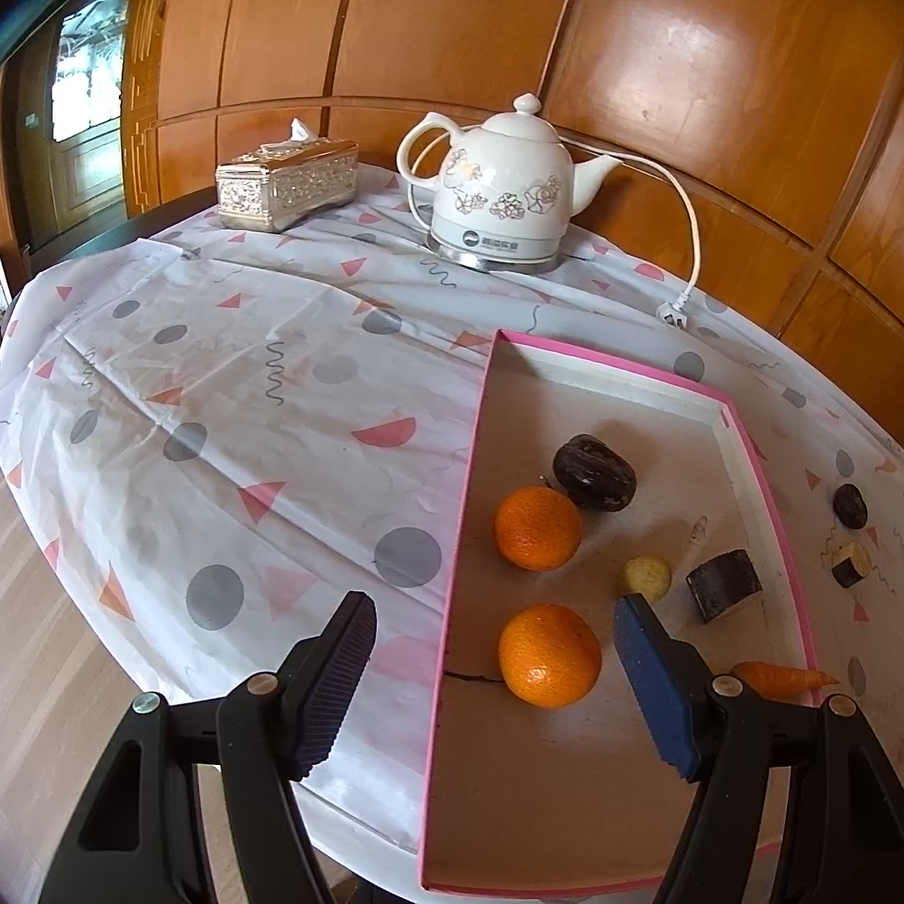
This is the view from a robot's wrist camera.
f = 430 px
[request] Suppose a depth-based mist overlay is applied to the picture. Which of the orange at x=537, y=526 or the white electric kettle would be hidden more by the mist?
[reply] the white electric kettle
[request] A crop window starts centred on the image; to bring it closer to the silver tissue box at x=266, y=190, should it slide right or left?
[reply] left
